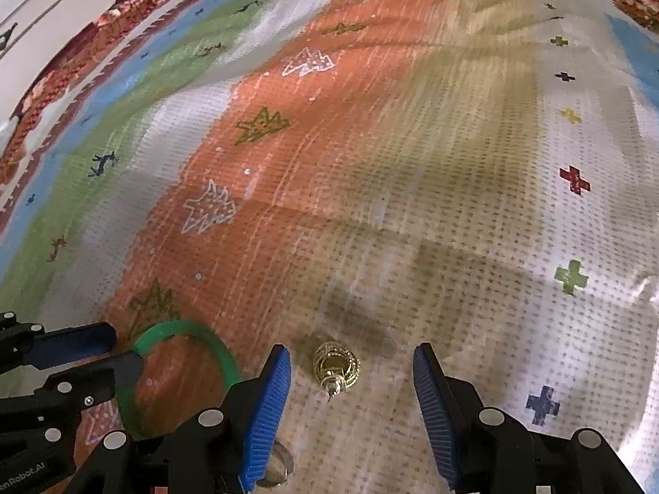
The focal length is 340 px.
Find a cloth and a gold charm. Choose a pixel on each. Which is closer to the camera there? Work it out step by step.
Cloth: at (493, 139), depth ≈ 16.5 cm
Gold charm: at (335, 364), depth ≈ 13.3 cm
Depths: 13.3 < 16.5
Closer: gold charm
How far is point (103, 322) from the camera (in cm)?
14.9
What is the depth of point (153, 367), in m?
0.144
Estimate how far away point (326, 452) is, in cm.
11.9
